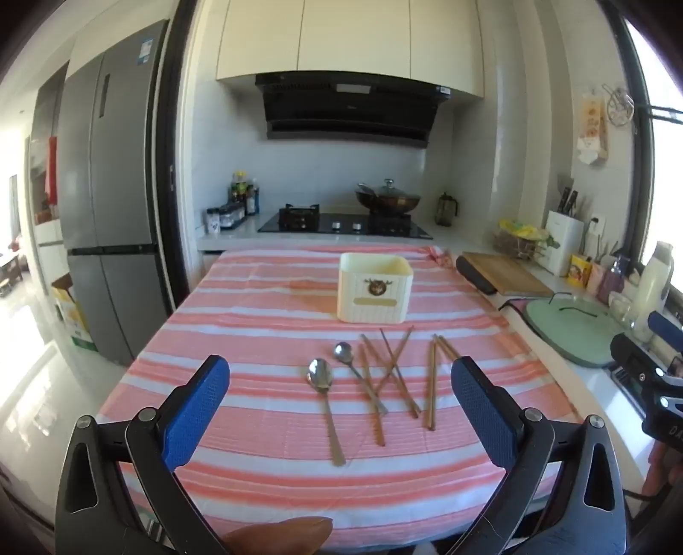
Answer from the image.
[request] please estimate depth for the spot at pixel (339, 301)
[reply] Approximately 58.7 cm
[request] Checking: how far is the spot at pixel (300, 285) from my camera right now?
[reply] Approximately 74.8 cm
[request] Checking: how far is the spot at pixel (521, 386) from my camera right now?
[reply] Approximately 39.5 cm
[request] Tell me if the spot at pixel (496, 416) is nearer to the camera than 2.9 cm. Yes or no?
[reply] No
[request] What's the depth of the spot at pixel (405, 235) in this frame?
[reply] Approximately 109.7 cm
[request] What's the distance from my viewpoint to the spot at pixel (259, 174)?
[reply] Approximately 139.4 cm
